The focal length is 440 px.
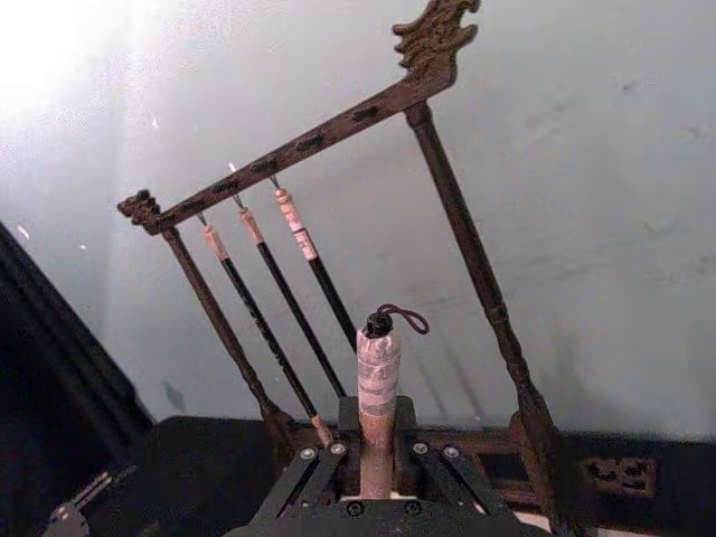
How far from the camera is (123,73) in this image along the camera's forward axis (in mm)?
493

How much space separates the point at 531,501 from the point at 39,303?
3.119ft

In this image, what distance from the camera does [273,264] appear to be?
12.60 inches

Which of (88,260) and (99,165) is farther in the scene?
(88,260)

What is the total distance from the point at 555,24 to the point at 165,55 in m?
0.373

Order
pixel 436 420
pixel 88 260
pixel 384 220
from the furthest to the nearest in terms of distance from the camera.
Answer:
1. pixel 88 260
2. pixel 436 420
3. pixel 384 220

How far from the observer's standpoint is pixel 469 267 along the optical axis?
25.3cm

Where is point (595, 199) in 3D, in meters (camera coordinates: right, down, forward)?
(0.170, -0.049, 0.309)

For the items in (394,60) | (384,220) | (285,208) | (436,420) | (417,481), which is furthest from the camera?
(436,420)

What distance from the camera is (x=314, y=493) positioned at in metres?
0.115

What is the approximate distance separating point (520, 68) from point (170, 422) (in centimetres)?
87.0

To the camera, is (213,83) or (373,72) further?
(213,83)

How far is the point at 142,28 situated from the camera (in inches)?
17.65

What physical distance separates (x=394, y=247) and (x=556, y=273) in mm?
143

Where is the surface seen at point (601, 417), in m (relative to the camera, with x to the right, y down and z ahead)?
(0.222, 0.135, 0.395)

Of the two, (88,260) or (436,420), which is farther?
(88,260)

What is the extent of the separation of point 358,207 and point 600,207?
7.94 inches

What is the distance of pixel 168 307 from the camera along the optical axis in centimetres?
70.0

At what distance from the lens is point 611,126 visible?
283mm

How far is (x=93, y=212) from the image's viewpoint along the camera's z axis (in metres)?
0.670

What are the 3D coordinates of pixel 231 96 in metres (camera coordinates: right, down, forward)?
(-0.123, -0.170, 0.432)

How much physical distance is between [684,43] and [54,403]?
110.0cm

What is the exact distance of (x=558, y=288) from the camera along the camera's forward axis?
1.166 ft
